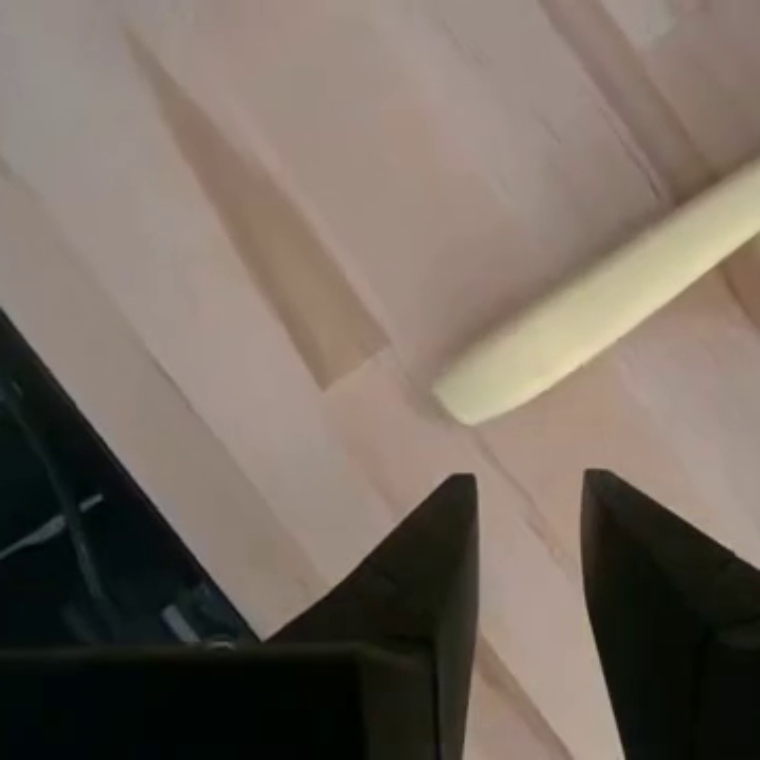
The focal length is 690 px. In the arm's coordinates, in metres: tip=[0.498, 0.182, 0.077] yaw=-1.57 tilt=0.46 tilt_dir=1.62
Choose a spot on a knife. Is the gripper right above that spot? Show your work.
Knife: pixel (516, 366)
Going straight down, the gripper lands at: (633, 359)
Offset right in the picture ≈ -0.030 m
Offset up in the picture ≈ -0.005 m
Picture right, in the arm's axes = (cos(yaw), sin(yaw)) = (cos(-1.57), sin(-1.57)) = (0.001, -1.000)
Picture up, in the arm's axes = (-sin(yaw), cos(yaw)) = (1.000, 0.001)
Move = offset right × picture right + offset up × picture up = -0.030 × (0.001, -1.000) + (-0.005) × (1.000, 0.001) = (-0.005, 0.030) m
New position = tip + move = (0.498, 0.182) + (-0.005, 0.030) = (0.493, 0.212) m
Distance to move = √((-0.005)² + 0.030²) = 0.030 m
Lined up (within 0.02 m)? 0.030 ≥ 0.02, so no
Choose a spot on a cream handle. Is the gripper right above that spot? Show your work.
Cream handle: pixel (596, 309)
Going straight down, the gripper lands at: (633, 359)
Offset right in the picture ≈ -0.009 m
Offset up in the picture ≈ 0.013 m
Picture right, in the arm's axes = (cos(yaw), sin(yaw)) = (cos(-1.57), sin(-1.57)) = (0.001, -1.000)
Picture up, in the arm's axes = (-sin(yaw), cos(yaw)) = (1.000, 0.001)
Move = offset right × picture right + offset up × picture up = -0.009 × (0.001, -1.000) + 0.013 × (1.000, 0.001) = (0.013, 0.009) m
New position = tip + move = (0.498, 0.182) + (0.013, 0.009) = (0.511, 0.191) m
Distance to move = √(0.013² + 0.009²) = 0.016 m
Lined up (within 0.02 m)? 0.016 < 0.02, so yes
